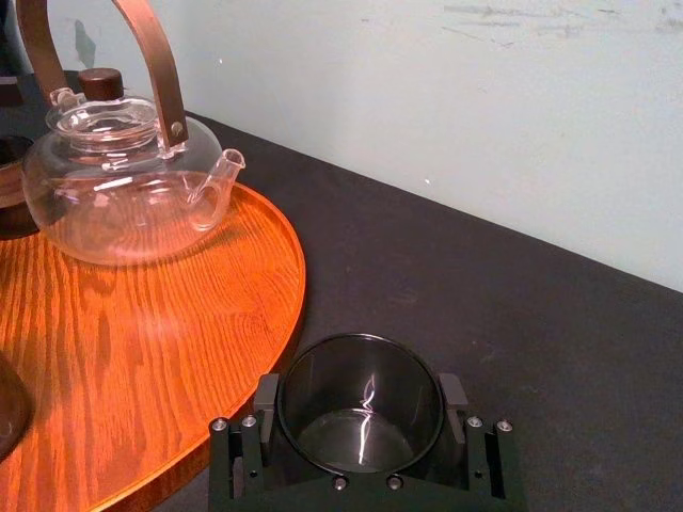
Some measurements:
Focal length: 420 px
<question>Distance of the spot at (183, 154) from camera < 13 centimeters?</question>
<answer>no</answer>
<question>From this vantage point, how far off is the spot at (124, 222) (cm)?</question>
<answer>28.2</answer>
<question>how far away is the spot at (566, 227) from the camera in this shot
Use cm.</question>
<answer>35.2</answer>
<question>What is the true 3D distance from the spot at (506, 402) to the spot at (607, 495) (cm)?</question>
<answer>5.9</answer>
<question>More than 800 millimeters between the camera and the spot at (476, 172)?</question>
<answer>no</answer>
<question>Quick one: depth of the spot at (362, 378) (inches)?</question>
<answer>7.8</answer>
